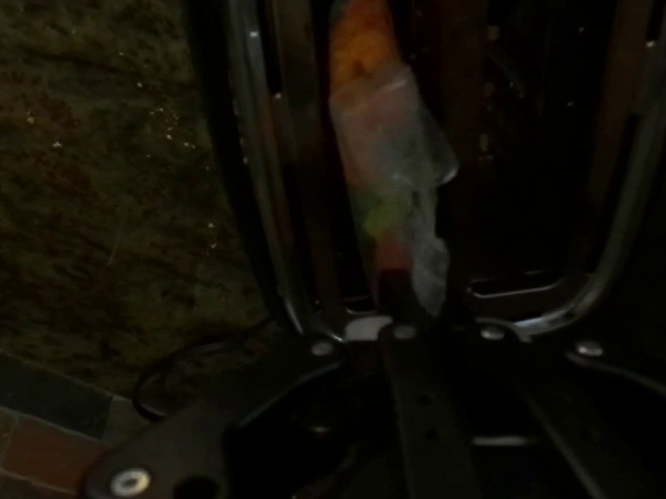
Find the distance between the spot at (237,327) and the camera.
46.8cm.
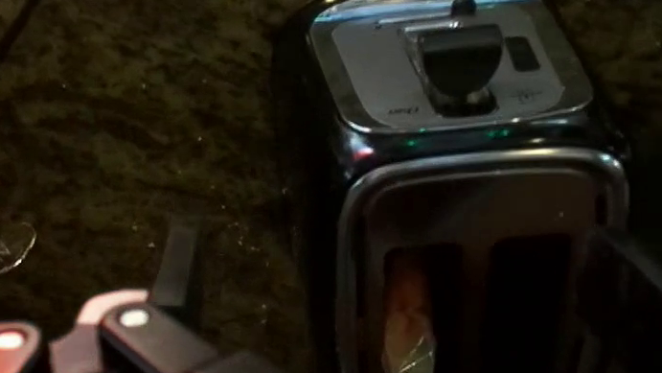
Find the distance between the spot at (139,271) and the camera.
55.9cm.
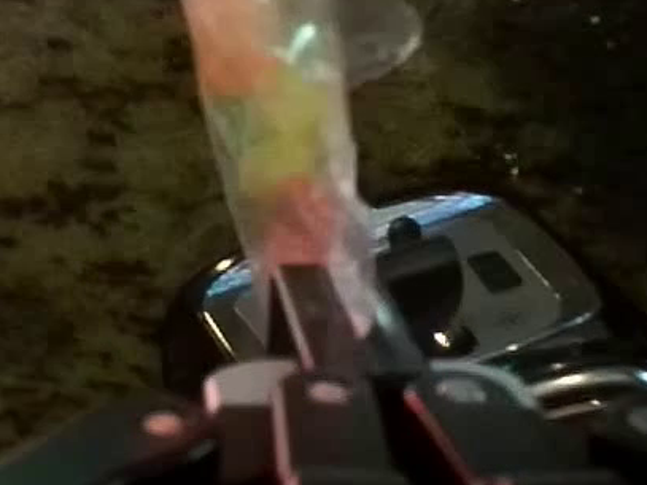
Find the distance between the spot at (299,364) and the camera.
14.2cm.
